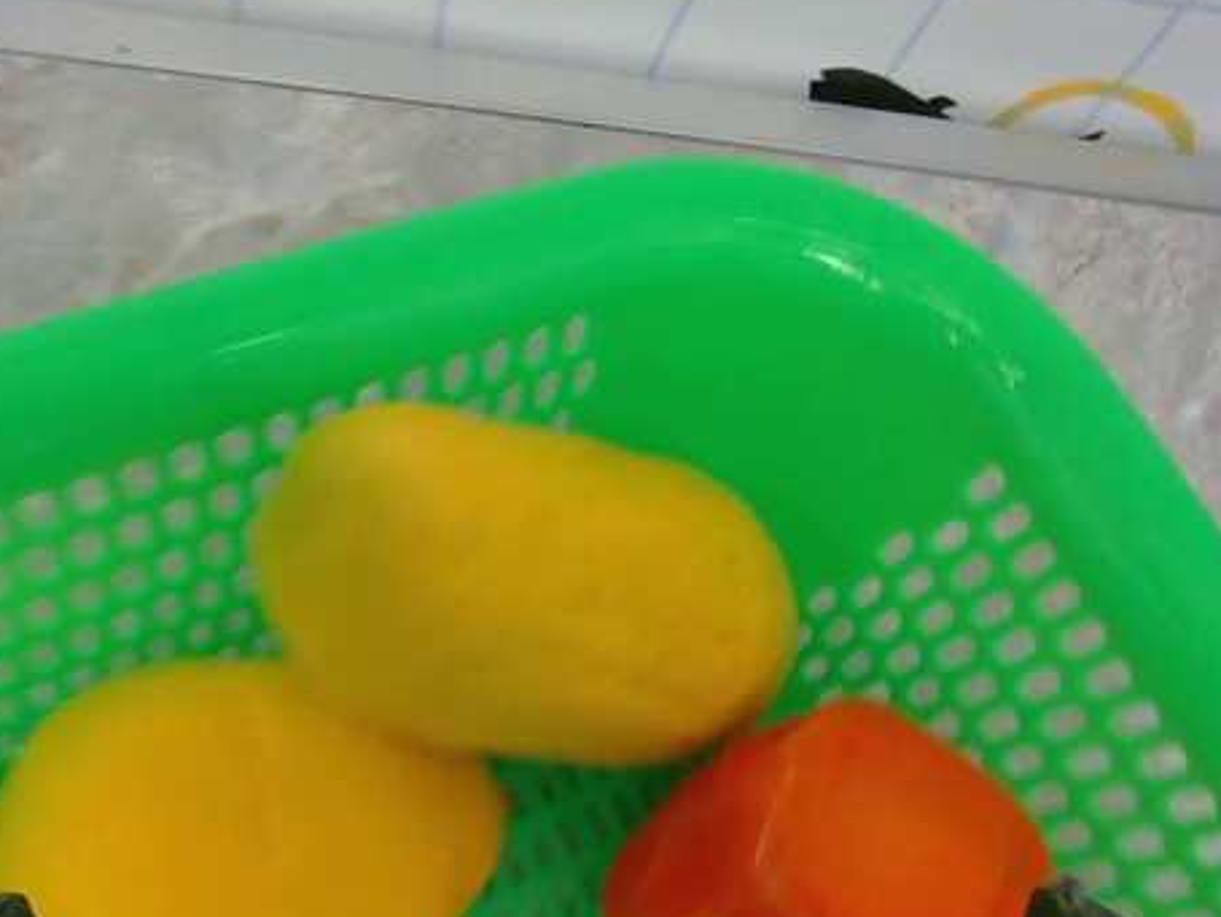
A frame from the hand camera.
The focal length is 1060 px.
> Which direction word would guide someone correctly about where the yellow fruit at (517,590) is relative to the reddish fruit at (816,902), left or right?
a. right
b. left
b.
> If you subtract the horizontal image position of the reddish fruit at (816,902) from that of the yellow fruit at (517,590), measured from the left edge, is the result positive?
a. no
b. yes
a.
